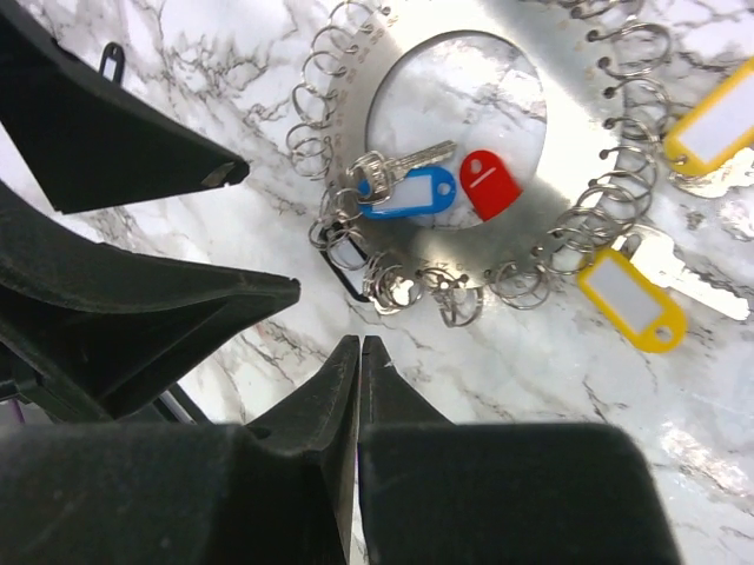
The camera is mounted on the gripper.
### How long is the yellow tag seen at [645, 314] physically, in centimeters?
About 4.3 cm.

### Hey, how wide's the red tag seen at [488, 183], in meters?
About 0.020 m.

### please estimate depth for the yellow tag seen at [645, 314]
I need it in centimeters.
About 17.3 cm.

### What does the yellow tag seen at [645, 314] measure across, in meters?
About 0.020 m.

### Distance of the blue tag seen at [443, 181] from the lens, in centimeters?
About 21.5 cm.

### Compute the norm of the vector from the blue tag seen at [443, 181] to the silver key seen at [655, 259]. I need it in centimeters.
About 9.4 cm.

